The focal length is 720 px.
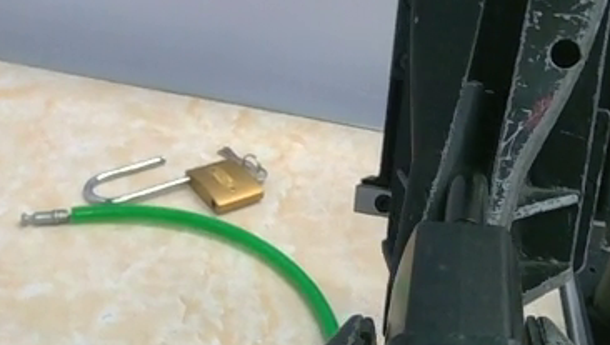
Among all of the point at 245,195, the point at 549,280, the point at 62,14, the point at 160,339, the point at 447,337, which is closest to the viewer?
the point at 447,337

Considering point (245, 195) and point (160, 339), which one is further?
point (245, 195)

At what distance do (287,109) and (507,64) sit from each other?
2.248 feet

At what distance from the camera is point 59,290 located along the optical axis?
56.3cm

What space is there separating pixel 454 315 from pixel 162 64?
0.78 metres

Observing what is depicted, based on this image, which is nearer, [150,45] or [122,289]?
[122,289]

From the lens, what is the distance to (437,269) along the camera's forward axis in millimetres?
120

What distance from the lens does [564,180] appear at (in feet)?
0.63

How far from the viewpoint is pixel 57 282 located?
568mm

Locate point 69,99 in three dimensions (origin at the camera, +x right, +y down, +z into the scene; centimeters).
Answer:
(-22.2, -6.8, 76.5)

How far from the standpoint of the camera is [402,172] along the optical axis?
0.686 feet

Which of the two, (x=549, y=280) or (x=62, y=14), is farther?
(x=62, y=14)

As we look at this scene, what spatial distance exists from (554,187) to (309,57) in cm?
64.6

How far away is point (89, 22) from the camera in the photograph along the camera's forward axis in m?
0.85

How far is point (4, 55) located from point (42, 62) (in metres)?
0.04

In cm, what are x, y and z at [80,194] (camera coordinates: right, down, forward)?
(-18.2, 2.0, 65.1)

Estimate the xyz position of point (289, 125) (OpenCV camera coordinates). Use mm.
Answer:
(-12, -47, 773)

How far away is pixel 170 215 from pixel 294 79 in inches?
10.74

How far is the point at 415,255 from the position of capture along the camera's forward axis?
0.408 feet

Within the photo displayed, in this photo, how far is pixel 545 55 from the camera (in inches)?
6.79

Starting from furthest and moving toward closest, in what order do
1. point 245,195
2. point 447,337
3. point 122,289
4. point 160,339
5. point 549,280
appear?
1. point 245,195
2. point 122,289
3. point 160,339
4. point 549,280
5. point 447,337

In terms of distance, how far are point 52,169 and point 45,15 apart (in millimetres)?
246

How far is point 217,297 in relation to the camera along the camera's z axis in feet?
1.86
